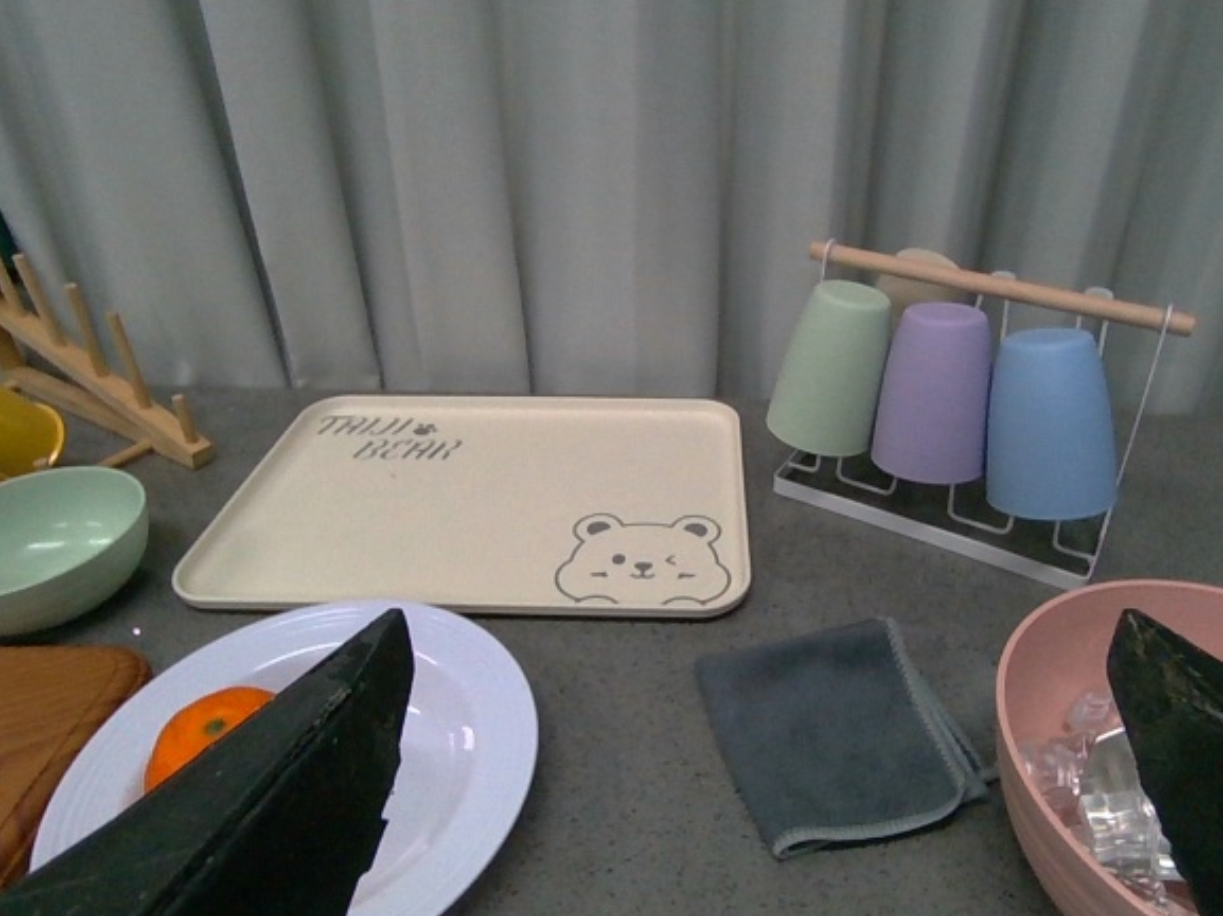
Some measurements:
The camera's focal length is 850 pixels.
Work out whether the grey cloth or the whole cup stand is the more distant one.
The whole cup stand
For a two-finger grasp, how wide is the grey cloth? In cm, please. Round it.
About 13 centimetres
